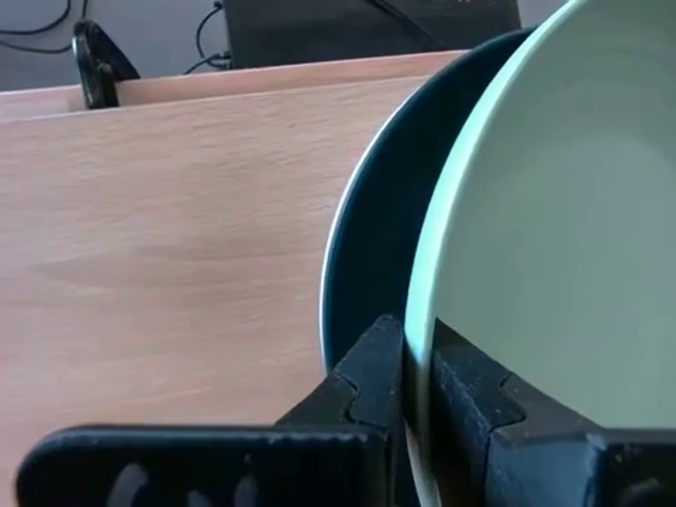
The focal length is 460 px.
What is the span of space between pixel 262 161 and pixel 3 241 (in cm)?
8.7

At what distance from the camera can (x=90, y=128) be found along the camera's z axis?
0.156m

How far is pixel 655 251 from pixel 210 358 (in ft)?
0.526

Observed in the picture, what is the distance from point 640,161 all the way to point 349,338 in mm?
108

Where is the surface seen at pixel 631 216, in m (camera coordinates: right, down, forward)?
(0.094, -0.012, 0.139)

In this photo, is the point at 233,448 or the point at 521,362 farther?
the point at 521,362

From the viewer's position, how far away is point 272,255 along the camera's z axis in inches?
6.71

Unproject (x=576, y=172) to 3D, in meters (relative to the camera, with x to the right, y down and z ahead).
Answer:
(0.070, -0.024, 0.128)

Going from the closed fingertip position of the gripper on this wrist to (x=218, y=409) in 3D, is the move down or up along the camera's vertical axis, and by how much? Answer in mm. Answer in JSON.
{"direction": "down", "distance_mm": 38}

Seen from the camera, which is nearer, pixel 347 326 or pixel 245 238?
pixel 347 326

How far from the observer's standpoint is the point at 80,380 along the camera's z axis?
0.536 feet

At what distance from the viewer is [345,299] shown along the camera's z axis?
0.140 meters

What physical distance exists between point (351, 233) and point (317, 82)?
70 millimetres

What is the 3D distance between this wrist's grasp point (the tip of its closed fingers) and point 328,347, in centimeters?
3.9

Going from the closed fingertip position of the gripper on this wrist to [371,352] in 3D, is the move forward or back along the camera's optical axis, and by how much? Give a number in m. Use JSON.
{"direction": "back", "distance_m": 0.027}

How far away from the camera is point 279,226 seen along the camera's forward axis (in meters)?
0.170

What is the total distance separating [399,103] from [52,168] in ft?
0.397

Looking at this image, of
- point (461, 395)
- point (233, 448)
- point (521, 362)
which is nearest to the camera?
point (233, 448)

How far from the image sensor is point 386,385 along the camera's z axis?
70 millimetres

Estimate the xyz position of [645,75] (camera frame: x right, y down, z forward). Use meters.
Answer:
(0.092, -0.053, 0.129)

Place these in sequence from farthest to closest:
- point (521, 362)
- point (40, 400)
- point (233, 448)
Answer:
point (40, 400), point (521, 362), point (233, 448)

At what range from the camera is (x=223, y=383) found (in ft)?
0.565

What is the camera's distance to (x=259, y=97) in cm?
16.4

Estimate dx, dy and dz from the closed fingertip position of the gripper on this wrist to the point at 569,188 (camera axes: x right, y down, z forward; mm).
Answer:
(49, -39, 20)

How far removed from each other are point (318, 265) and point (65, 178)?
0.293 feet

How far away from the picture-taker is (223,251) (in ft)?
0.549

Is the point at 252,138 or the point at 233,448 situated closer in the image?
the point at 233,448
